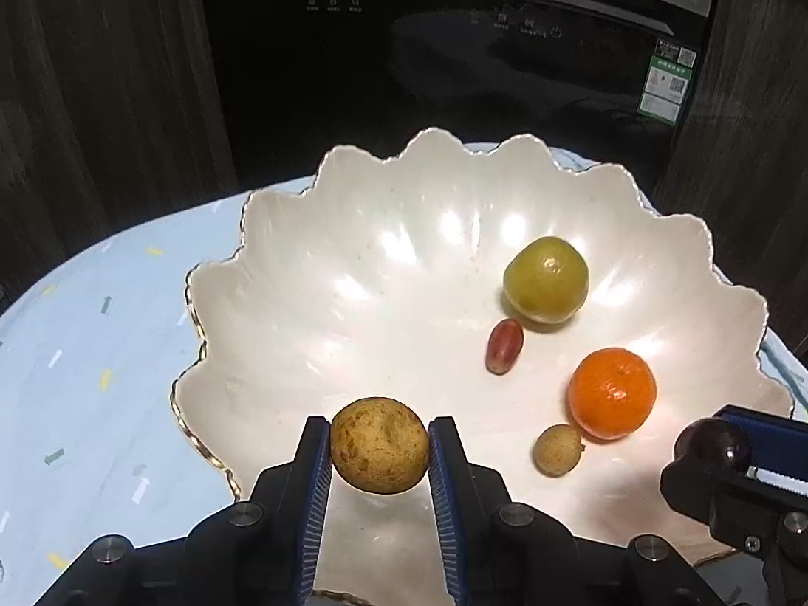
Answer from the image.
Q: If I add a logo on one half, which half keeps it off the green fruit at pixel column 546, row 280, right or left? Return JSON.
A: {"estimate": "left"}
Q: If this photo is mirrored horizontally, which side of the green fruit at pixel column 546, row 280 will the round yellow-brown fruit at pixel column 377, row 437 be on, left or right? Return JSON.
A: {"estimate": "right"}
Q: Should a claim that the round yellow-brown fruit at pixel column 377, row 437 takes up less space than the green fruit at pixel column 546, row 280 be corrected? Return JSON.
A: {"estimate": "no"}
Q: If a fog effect that thickens with distance were added to this image, which of the green fruit at pixel column 546, row 280 or the round yellow-brown fruit at pixel column 377, row 437 would look more washed out? Return JSON.
A: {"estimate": "the green fruit"}
Q: If the round yellow-brown fruit at pixel column 377, row 437 were put where the green fruit at pixel column 546, row 280 is and the green fruit at pixel column 546, row 280 where the round yellow-brown fruit at pixel column 377, row 437 is, would the green fruit at pixel column 546, row 280 be moving away from the camera? Return JSON.
A: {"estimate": "no"}
Q: Which of the green fruit at pixel column 546, row 280 or the round yellow-brown fruit at pixel column 377, row 437 would need the larger backdrop to be photographed in full? Return JSON.
A: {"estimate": "the green fruit"}
